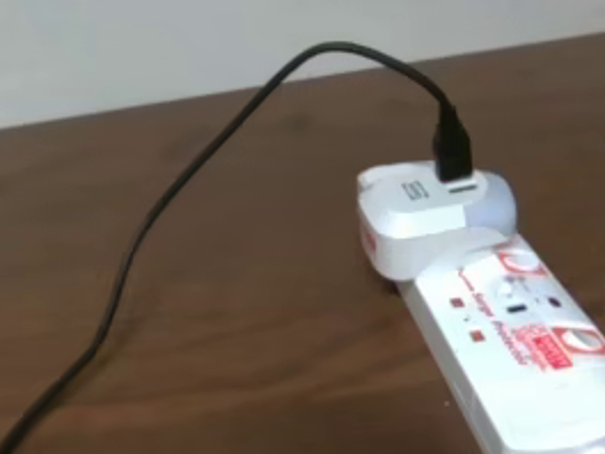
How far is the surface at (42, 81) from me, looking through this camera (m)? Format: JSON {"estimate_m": 0.584}
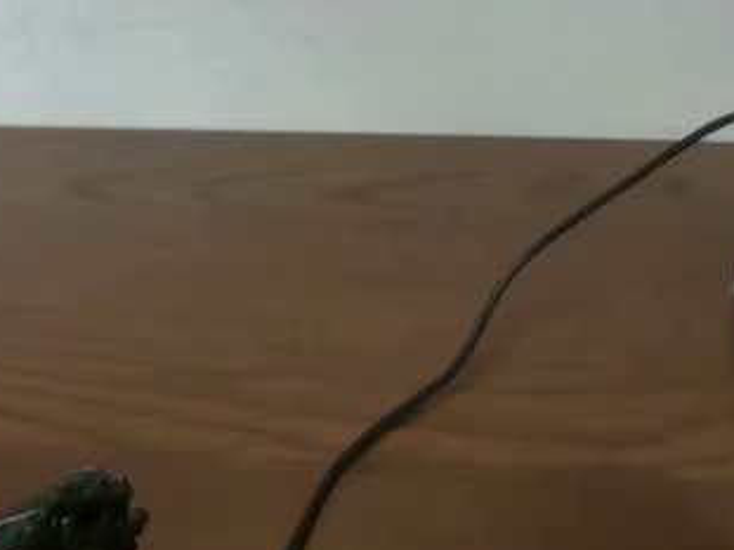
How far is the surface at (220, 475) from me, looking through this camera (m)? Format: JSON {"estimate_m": 0.336}
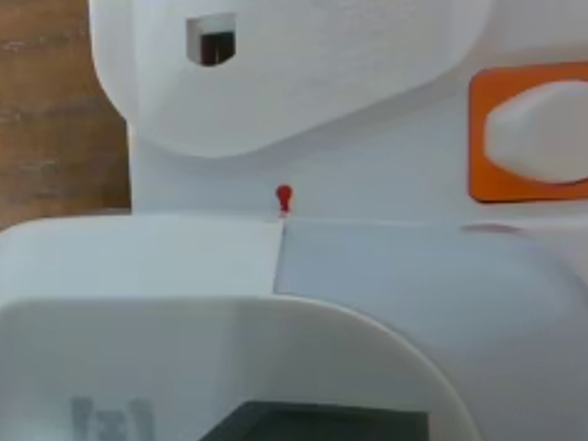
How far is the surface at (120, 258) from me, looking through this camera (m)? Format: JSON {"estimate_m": 0.078}
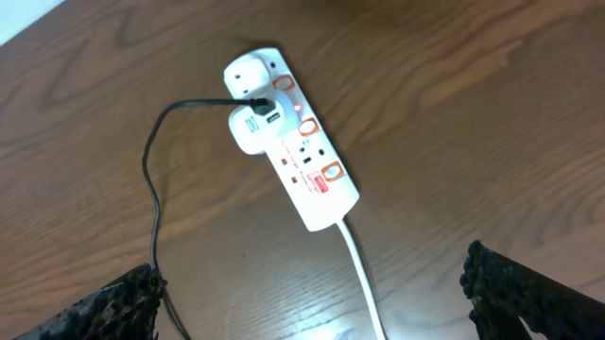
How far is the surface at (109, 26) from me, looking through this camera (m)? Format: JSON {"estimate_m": 0.393}
